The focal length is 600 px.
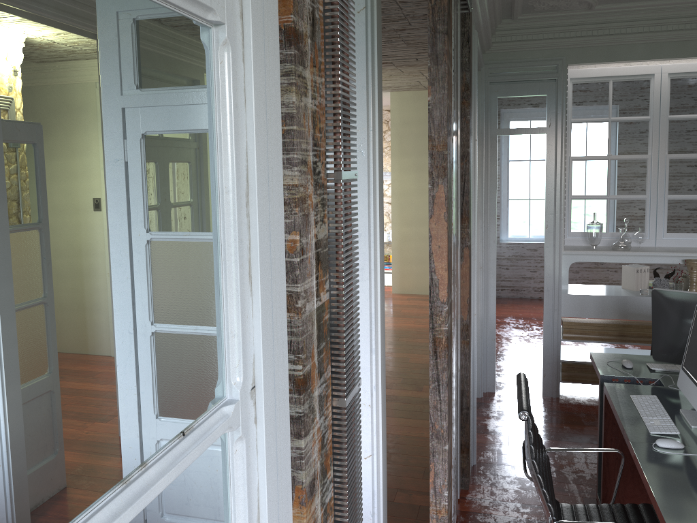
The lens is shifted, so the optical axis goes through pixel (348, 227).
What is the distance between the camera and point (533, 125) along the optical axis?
15.8 feet

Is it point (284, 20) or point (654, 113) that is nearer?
point (284, 20)

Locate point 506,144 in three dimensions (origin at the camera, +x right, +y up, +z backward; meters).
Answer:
(2.24, 1.18, -8.56)

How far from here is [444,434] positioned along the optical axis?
7.26 ft

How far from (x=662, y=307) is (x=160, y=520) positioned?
3228mm

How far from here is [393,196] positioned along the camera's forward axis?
8924 mm

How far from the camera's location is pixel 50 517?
455mm

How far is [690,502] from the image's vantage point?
2.06m

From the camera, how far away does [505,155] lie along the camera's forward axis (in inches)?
338

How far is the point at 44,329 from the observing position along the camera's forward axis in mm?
449

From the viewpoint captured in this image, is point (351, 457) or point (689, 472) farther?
point (689, 472)

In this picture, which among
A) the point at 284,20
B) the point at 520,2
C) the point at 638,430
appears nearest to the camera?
the point at 284,20

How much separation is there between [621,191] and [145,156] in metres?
5.05

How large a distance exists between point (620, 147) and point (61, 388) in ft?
17.0

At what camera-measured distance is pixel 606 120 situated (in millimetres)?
4946

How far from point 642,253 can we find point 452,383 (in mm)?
2520

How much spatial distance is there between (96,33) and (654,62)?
5215mm

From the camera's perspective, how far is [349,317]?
42.2 inches

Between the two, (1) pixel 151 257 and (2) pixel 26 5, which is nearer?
(2) pixel 26 5

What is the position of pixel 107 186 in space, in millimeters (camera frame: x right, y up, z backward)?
(-207, 36, -517)

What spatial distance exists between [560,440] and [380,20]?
3156 mm

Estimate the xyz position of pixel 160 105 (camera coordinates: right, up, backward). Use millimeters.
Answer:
(-186, 121, -596)

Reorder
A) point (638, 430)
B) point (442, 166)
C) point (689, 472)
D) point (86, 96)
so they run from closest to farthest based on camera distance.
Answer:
1. point (86, 96)
2. point (442, 166)
3. point (689, 472)
4. point (638, 430)
